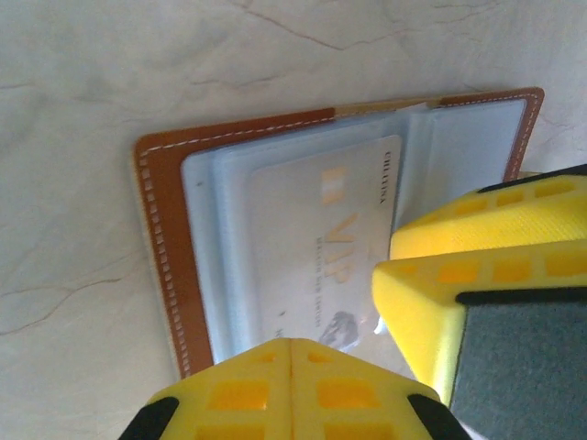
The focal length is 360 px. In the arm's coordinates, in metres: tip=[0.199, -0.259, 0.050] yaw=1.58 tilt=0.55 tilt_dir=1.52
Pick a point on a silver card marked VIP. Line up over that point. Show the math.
Silver card marked VIP: at (316, 234)
Going straight down, the gripper lands at: (247, 301)
Error right in the picture ≈ 0.025 m
Error up in the picture ≈ 0.016 m
Picture right, in the arm's axes = (cos(yaw), sin(yaw)) = (cos(1.58), sin(1.58)) = (-0.009, 1.000)
Picture up, in the arm's axes = (-sin(yaw), cos(yaw)) = (-1.000, -0.009)
Move = error right × picture right + error up × picture up = 0.025 × (-0.009, 1.000) + 0.016 × (-1.000, -0.009) = (-0.016, 0.025) m
Target = tip + move = (0.199, -0.259) + (-0.016, 0.025) = (0.183, -0.234) m
Distance to move = √((-0.016)² + 0.025²) = 0.030 m
Already lined up (within 0.02 m)? 0.030 ≥ 0.02, so no
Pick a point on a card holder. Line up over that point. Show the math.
Card holder: at (165, 240)
Going straight down, the gripper lands at: (247, 301)
Error right in the picture ≈ -0.020 m
Error up in the picture ≈ 0.024 m
Picture right, in the arm's axes = (cos(yaw), sin(yaw)) = (cos(1.58), sin(1.58)) = (-0.009, 1.000)
Picture up, in the arm's axes = (-sin(yaw), cos(yaw)) = (-1.000, -0.009)
Move = error right × picture right + error up × picture up = -0.020 × (-0.009, 1.000) + 0.024 × (-1.000, -0.009) = (-0.024, -0.020) m
Target = tip + move = (0.199, -0.259) + (-0.024, -0.020) = (0.175, -0.279) m
Distance to move = √((-0.024)² + (-0.020)²) = 0.031 m
Already lined up (within 0.02 m)? 0.031 ≥ 0.02, so no
